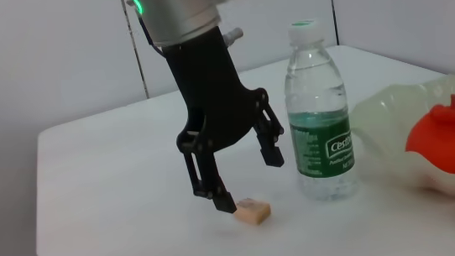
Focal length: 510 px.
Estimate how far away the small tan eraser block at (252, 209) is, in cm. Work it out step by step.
Actual size ≈ 2.6 cm
Edges: (250, 224), (255, 199)
Size in pixels = √((255 - 250)² + (224 - 199)²) = 25 px
Depth = focal length · actual size / size in pixels = 510 · 2.6 / 25 = 53.0 cm
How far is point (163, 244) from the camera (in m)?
0.484
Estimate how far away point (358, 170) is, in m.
0.554
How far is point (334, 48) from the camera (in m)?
1.048
